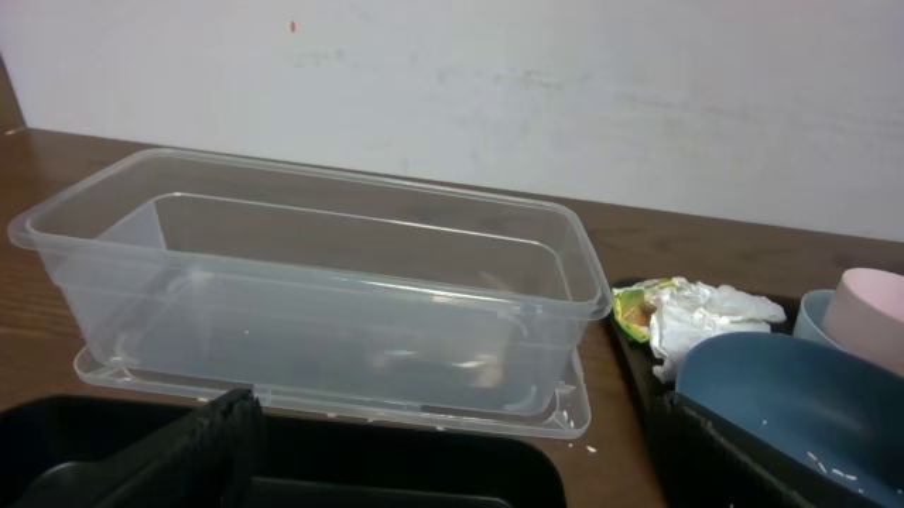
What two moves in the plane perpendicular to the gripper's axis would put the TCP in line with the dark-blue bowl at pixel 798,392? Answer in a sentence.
The alignment correction needed for the dark-blue bowl at pixel 798,392 in the gripper frame is 24.6 cm to the right and 16.0 cm down.
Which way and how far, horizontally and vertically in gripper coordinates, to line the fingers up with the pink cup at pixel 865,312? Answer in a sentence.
To line the gripper up with the pink cup at pixel 865,312 in its own frame, it should move 28.4 cm to the right and 10.2 cm down.
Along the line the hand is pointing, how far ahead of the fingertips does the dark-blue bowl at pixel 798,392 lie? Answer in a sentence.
For the fingertips to be even with the dark-blue bowl at pixel 798,392, the arm must advance 17.9 cm.
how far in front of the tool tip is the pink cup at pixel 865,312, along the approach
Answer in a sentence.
The axial distance from the jaws to the pink cup at pixel 865,312 is 19.5 cm.
